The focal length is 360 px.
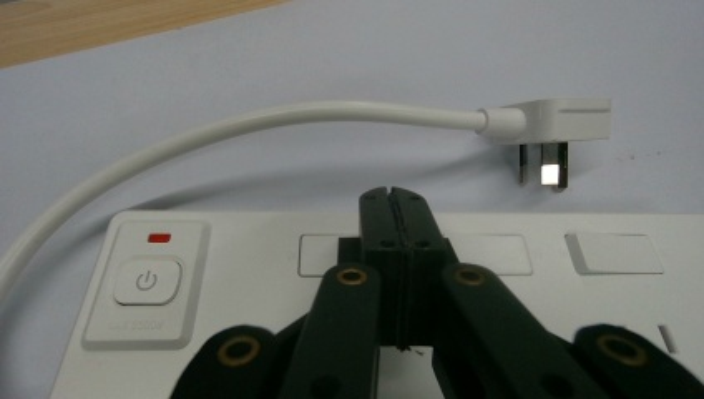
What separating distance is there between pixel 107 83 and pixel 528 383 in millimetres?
212

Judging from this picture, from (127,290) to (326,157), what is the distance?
0.092 m

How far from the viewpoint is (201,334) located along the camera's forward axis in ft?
0.329

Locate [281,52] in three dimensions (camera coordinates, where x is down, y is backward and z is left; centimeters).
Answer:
(-8.0, -19.5, 3.8)

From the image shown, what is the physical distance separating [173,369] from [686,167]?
8.99 inches

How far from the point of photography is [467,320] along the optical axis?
59mm

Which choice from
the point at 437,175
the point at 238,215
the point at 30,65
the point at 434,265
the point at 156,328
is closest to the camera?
the point at 434,265

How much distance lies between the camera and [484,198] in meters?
0.155

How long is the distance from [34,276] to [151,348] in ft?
0.229

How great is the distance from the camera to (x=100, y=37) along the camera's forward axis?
22.7cm

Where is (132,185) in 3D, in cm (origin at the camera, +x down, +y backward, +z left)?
(-0.6, -15.0, 9.2)

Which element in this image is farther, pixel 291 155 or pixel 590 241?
pixel 291 155

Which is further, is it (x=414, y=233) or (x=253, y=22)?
(x=253, y=22)

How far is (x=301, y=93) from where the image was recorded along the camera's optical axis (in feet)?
0.594

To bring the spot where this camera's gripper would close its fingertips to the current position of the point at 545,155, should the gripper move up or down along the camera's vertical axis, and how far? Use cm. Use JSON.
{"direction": "up", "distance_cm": 2.5}

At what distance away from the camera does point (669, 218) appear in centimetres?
12.6

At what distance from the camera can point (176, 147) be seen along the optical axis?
0.124 m

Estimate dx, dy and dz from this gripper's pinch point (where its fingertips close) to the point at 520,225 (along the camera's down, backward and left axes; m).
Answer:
(0.002, -0.009, -0.047)

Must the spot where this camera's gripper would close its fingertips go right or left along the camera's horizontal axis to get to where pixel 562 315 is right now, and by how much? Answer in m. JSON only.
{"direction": "right", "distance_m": 0.053}

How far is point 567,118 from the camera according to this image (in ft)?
0.437

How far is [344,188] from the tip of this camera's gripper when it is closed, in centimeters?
4.5

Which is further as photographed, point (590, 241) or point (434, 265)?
point (590, 241)

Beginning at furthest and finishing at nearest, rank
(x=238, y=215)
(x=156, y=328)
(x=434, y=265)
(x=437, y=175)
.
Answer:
(x=437, y=175) → (x=238, y=215) → (x=156, y=328) → (x=434, y=265)

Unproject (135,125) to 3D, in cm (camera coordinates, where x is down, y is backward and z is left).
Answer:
(-3.4, -16.6, 10.0)

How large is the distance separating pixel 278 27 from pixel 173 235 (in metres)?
0.145

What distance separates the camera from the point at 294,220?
0.389 ft

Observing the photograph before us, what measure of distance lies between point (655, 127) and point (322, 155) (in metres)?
0.169
